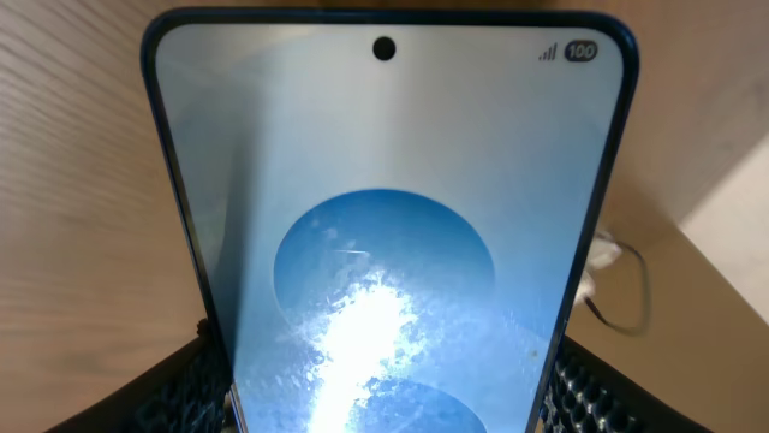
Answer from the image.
**Question:** tell me up or down in the wrist image to point at the phone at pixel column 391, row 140
(A) up
(B) down
**Answer:** A

**Question:** The phone is how far from the camera?
(A) 0.064 meters
(B) 0.032 meters
(C) 0.016 meters
**Answer:** A

